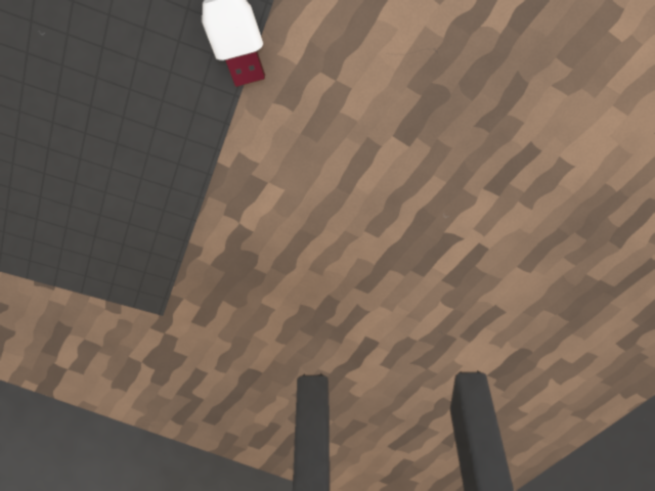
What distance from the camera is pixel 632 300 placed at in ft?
1.08

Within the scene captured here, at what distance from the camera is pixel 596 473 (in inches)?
64.69

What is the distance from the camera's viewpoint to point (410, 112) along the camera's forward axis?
26.3 cm

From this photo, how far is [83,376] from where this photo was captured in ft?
1.18

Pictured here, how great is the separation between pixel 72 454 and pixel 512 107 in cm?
50.7

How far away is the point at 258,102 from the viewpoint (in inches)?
10.23

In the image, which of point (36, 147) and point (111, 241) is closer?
point (36, 147)

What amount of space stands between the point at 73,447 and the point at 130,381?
27.9 cm

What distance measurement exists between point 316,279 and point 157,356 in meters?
0.10

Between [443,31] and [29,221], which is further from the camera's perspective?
[29,221]

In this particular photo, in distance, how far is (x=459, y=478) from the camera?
1.391 ft

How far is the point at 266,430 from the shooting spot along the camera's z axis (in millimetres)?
391

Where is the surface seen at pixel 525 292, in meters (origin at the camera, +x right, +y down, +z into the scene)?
(0.099, 0.023, 0.324)

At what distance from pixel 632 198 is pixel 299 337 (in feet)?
0.57

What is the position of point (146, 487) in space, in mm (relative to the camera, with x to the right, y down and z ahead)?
(-168, 225, 601)

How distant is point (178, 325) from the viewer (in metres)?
0.34

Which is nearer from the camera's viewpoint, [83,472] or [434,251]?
[434,251]
